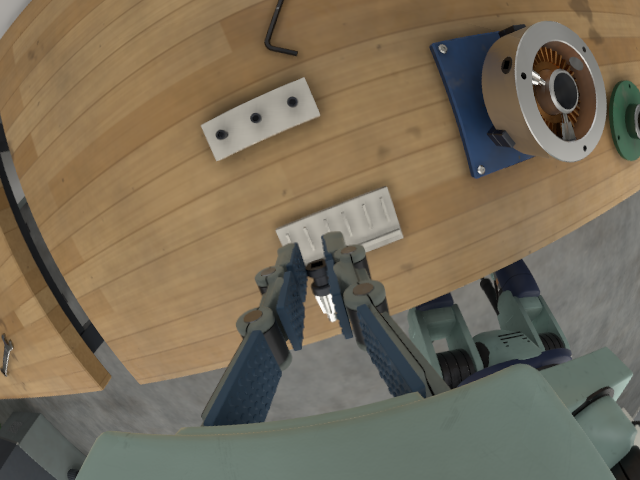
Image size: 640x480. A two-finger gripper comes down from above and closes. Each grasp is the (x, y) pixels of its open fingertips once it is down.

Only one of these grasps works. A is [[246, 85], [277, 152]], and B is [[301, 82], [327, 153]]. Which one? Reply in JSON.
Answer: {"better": "A", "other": "off_balance"}

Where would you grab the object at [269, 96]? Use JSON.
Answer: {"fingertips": [[248, 91], [272, 147]]}

